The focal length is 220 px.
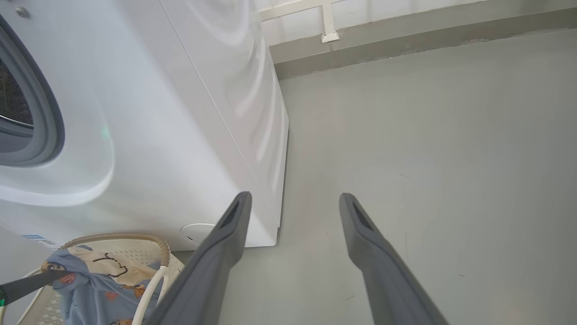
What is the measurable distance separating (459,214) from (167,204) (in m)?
0.450

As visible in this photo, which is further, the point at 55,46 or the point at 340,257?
the point at 340,257

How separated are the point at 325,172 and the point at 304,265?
20.2 cm

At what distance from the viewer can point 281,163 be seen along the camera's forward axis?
489 mm

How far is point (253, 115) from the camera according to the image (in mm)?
354

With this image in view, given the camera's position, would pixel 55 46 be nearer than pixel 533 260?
Yes

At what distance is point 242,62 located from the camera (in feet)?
1.092

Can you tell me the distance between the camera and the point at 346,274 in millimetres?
337

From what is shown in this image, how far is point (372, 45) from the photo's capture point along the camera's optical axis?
0.748m

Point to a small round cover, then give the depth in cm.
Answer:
(198, 233), 35.7 cm

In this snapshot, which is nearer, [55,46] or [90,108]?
[55,46]

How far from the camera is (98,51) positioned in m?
0.161

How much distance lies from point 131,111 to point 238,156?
4.81 inches

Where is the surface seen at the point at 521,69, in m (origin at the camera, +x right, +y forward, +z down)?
(0.618, 0.554, -0.246)

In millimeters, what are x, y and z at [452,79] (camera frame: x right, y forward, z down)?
(457, 604, -231)

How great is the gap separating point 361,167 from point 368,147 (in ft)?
0.209

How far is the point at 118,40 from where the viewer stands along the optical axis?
0.154m

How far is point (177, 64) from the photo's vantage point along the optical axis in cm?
18.7
